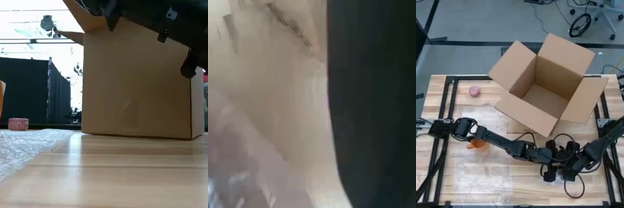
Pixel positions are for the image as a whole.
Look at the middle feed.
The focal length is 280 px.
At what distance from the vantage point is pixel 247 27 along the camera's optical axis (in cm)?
11.5

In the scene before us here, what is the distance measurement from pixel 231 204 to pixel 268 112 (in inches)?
1.67

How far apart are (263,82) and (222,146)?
32mm

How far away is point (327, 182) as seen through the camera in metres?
0.130

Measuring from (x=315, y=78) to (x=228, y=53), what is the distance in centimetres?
3.9

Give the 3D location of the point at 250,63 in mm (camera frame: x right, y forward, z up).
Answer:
(-27, 117, 17)

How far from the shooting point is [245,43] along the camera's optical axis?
0.378 ft

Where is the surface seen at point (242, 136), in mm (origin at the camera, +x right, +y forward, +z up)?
(-29, 113, -14)

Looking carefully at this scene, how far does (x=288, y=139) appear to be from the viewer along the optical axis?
0.123 metres

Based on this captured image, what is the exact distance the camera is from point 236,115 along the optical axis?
11.4 cm

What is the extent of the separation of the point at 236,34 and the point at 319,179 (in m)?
0.074

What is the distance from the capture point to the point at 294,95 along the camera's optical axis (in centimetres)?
12.3

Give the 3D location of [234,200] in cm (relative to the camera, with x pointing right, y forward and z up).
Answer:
(-3.2, 11.3, -4.1)

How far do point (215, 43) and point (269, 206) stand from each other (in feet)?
0.246

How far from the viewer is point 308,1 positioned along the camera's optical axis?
0.121 m

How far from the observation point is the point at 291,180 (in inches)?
4.87

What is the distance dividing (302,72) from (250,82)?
0.023 meters

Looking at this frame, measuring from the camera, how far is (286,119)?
4.83 inches
